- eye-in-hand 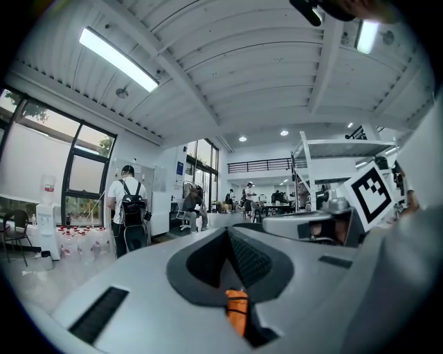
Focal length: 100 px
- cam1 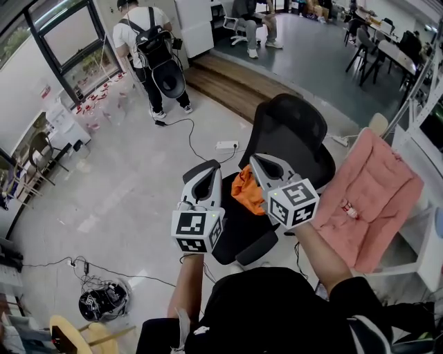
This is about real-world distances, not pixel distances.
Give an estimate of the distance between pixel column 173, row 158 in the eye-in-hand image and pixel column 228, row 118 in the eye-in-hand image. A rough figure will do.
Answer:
8 feet.
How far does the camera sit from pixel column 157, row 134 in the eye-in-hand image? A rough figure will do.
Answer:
9 feet.
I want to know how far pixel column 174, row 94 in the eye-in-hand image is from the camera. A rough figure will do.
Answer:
5 feet.
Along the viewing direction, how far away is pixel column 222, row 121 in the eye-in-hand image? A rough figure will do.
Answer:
7 feet.
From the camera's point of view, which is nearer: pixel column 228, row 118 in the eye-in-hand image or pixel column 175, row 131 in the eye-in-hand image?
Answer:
Pixel column 228, row 118 in the eye-in-hand image.
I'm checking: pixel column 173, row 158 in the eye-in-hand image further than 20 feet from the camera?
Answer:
No.
